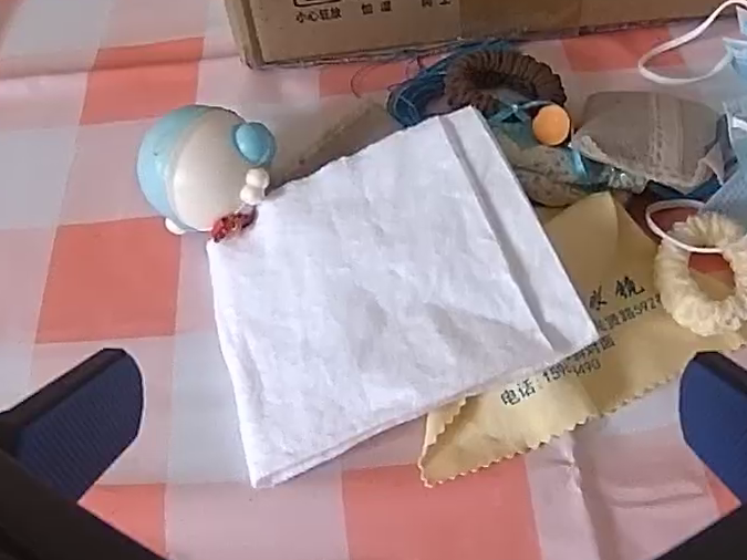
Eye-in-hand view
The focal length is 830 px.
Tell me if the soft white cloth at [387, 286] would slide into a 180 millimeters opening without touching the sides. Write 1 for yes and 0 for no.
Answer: 1
